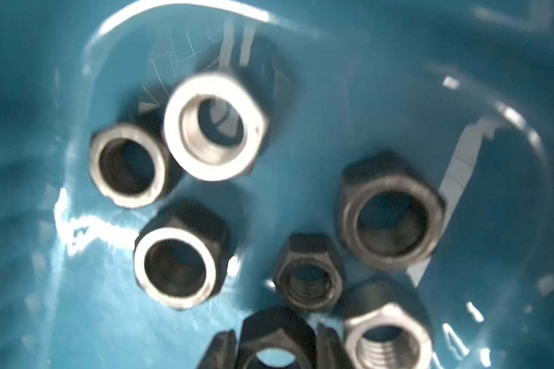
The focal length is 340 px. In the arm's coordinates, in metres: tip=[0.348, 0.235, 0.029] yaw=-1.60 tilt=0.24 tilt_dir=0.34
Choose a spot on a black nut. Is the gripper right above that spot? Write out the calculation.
Black nut: pixel (276, 368)
Where the gripper would land: (285, 315)
Gap right in the image ≈ -0.001 m
Gap up in the image ≈ -0.006 m
Image right, in the arm's axes = (cos(yaw), sin(yaw)) = (cos(-1.60), sin(-1.60)) = (-0.029, -1.000)
Image up, in the arm's axes = (-sin(yaw), cos(yaw)) = (1.000, -0.029)
Move = gap right · image right + gap up · image up = -0.001 · (-0.029, -1.000) + (-0.006) · (1.000, -0.029) = (-0.006, 0.001) m
New position = tip + move = (0.348, 0.235) + (-0.006, 0.001) = (0.342, 0.236) m
Length of the move = √((-0.006)² + 0.001²) = 0.006 m
Lined up (within 0.02 m)? 0.006 < 0.02, so yes
